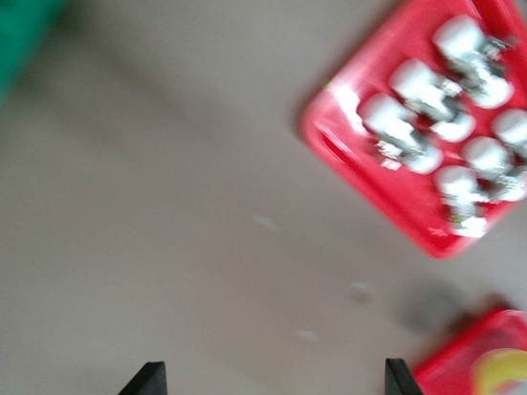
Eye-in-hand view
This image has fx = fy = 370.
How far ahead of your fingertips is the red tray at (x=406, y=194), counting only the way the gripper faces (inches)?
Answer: 14.6 in.
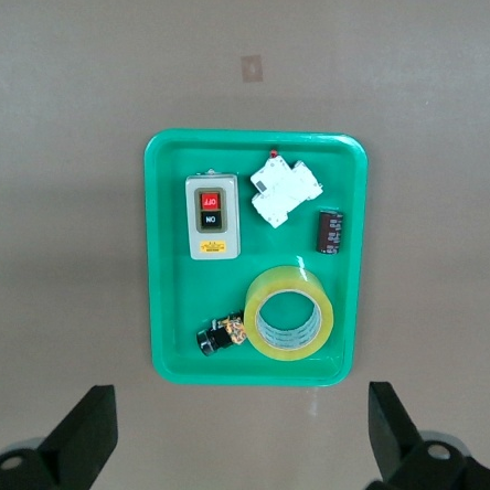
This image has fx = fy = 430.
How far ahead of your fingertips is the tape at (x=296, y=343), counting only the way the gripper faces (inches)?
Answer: 14.6 in.
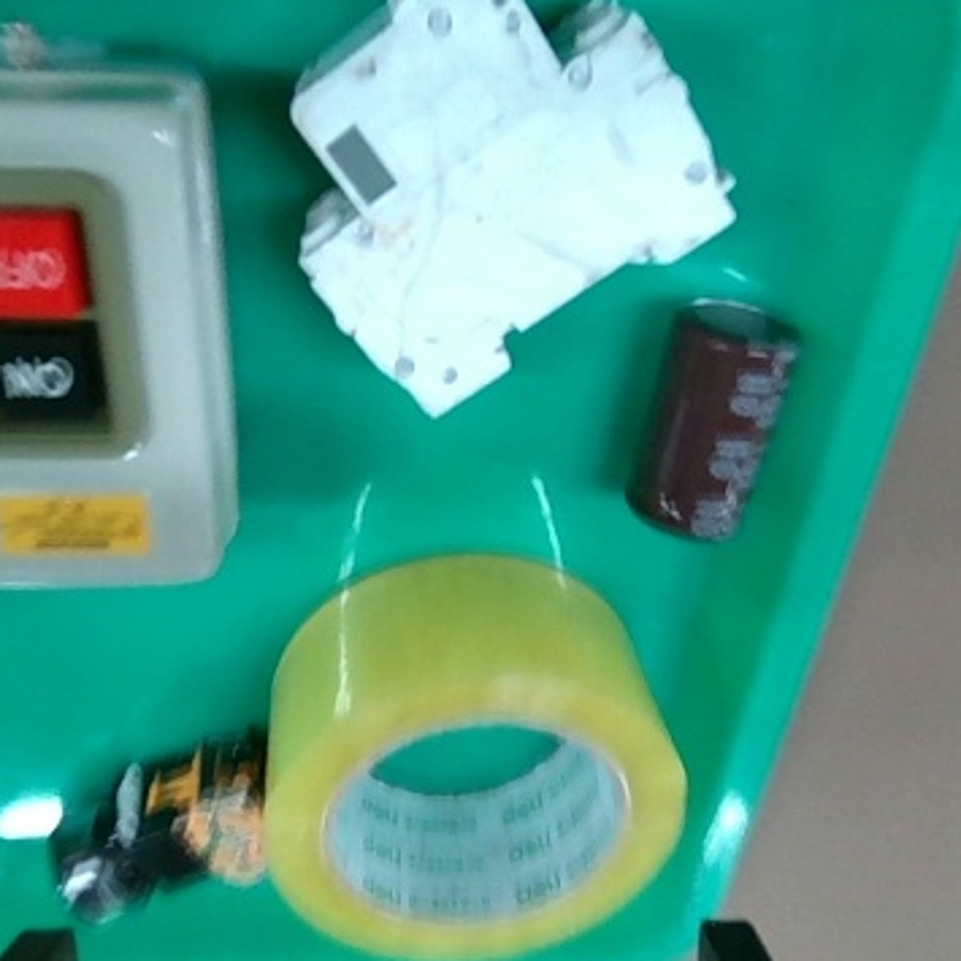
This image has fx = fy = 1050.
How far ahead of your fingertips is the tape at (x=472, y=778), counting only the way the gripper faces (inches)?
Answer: 6.6 in.
